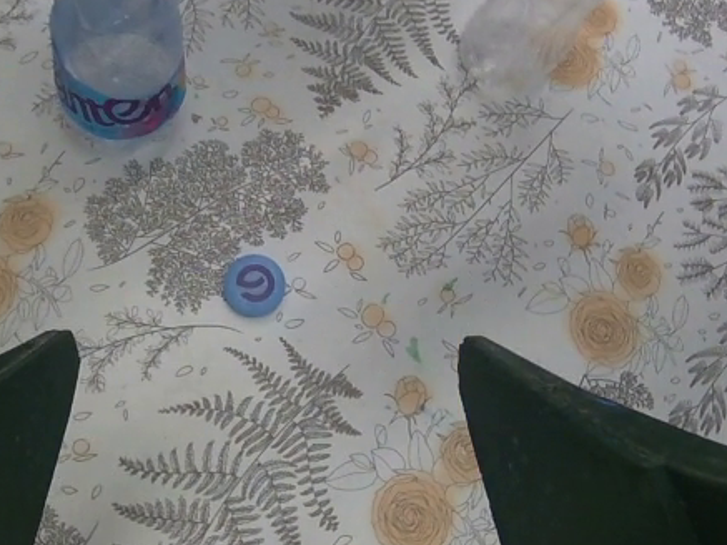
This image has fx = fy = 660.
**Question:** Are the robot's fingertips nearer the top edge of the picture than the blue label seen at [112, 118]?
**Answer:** No.

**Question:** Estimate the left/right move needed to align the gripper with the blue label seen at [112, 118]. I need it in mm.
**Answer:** 72 mm left to line up with the blue label seen at [112, 118].

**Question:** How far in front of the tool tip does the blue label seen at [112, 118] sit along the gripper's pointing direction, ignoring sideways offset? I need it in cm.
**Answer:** About 16.1 cm, forward only.

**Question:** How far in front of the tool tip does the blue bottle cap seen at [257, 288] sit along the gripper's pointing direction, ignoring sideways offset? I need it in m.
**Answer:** Still 0.118 m.

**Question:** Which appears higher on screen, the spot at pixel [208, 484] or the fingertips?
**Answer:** The fingertips are higher in the picture.

